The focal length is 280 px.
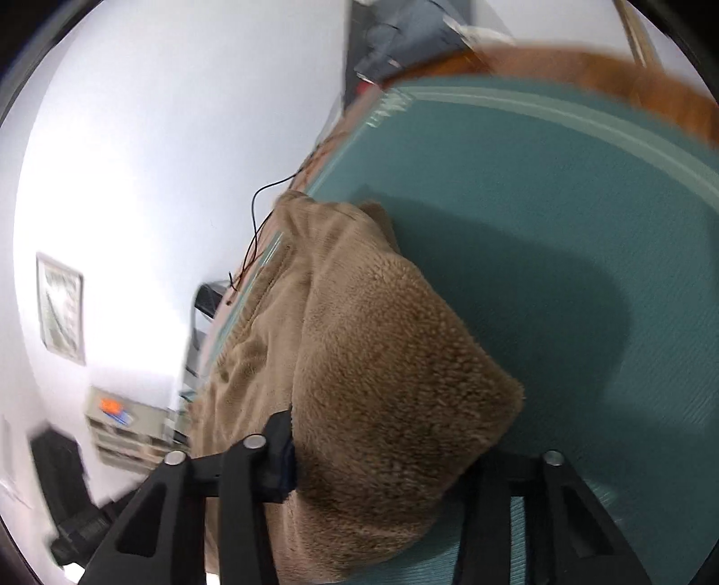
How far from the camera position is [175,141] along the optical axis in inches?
44.75

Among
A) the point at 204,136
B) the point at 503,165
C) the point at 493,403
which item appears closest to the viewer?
the point at 493,403

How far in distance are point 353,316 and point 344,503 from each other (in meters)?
0.058

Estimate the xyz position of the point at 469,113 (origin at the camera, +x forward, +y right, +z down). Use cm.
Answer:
(15.1, 7.9, -14.7)

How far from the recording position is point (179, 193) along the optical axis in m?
1.360

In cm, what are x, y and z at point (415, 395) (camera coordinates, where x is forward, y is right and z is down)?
(6.8, 1.4, 2.1)

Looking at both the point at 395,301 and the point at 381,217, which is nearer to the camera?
the point at 395,301

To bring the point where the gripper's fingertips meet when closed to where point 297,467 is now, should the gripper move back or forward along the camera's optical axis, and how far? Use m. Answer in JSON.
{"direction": "back", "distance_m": 0.054}

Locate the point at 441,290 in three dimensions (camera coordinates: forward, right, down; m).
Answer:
(0.129, 0.038, -0.011)

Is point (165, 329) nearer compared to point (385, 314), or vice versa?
point (385, 314)

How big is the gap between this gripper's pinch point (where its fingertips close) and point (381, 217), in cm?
10.8

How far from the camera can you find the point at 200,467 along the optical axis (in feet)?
0.217

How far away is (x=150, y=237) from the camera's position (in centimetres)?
144.2

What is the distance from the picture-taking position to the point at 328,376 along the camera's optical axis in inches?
3.07

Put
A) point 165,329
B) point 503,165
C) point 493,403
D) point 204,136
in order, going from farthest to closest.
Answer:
point 165,329 → point 204,136 → point 503,165 → point 493,403

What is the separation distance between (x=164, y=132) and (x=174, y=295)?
3.993ft

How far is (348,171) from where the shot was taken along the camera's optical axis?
0.271m

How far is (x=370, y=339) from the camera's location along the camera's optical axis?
0.249 feet

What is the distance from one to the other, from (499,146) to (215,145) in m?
1.770

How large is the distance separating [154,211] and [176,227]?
0.209m

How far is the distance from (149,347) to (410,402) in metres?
2.743

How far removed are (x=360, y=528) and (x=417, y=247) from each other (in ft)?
0.453

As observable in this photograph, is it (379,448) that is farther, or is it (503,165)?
(503,165)

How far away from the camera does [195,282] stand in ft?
5.878

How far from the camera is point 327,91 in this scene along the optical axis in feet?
4.311

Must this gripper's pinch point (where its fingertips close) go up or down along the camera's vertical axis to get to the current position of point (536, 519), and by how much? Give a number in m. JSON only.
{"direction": "down", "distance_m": 0.019}

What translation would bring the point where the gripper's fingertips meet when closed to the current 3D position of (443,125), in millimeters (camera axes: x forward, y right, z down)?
(41, 62, -183)
